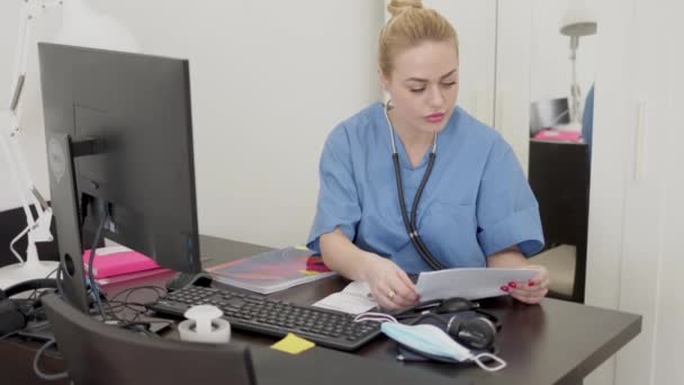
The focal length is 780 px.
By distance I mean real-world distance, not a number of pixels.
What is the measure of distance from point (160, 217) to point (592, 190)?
135 centimetres

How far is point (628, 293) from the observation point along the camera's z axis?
2.10m

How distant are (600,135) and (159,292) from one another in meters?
1.23

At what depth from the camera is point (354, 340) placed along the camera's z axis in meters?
1.18

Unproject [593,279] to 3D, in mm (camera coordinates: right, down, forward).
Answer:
(695, 241, 2170)

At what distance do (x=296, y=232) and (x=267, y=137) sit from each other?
1.18ft

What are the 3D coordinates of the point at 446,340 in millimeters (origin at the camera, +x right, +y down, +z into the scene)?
(148, 210, 1115)

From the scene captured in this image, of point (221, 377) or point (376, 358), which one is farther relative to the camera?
point (376, 358)

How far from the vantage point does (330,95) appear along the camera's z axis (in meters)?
2.66

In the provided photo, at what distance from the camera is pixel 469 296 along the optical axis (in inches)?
53.5

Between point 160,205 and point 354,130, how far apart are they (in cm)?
66

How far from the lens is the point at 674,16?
1.92 m

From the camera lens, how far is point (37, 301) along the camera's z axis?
1.43 meters

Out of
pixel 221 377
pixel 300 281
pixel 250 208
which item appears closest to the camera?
pixel 221 377

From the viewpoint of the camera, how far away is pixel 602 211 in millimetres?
2113

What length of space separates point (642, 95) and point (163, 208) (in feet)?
4.45

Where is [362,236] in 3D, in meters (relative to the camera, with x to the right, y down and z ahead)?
(0.04, 0.09, 1.68)

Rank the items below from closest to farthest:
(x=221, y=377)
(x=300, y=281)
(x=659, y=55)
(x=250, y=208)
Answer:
(x=221, y=377), (x=300, y=281), (x=659, y=55), (x=250, y=208)

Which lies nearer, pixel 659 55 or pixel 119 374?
pixel 119 374

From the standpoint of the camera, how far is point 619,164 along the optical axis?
6.75 feet

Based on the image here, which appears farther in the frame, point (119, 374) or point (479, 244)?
point (479, 244)

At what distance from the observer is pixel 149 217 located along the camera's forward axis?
1197mm

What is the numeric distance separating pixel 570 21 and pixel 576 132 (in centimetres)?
32
